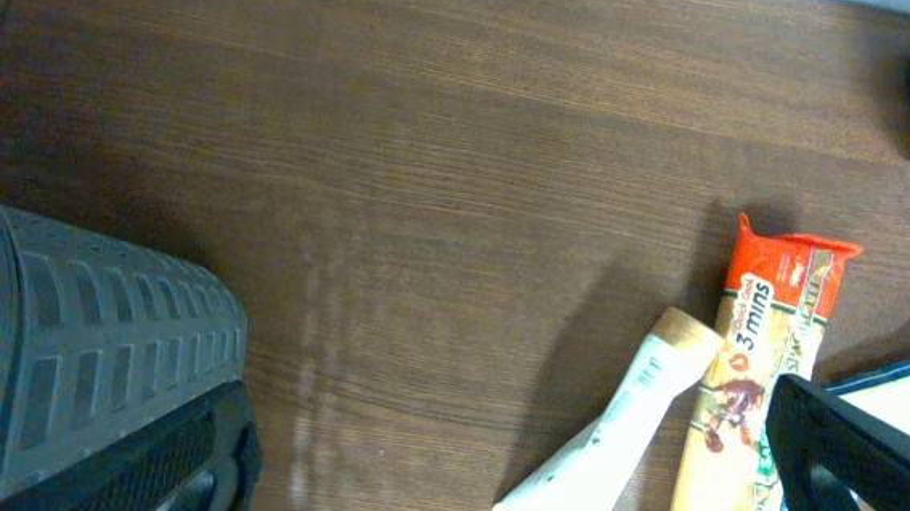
In gripper-forward terms, how far away is the tube @ x=580, y=479 from the tips? 18.6 cm
Is the tube @ x=580, y=479 leftwards compared to the claw? no
How far do you have to raise or lower the gripper, in its own frame, to point straight at the tube @ x=580, y=479? 26.1 cm down
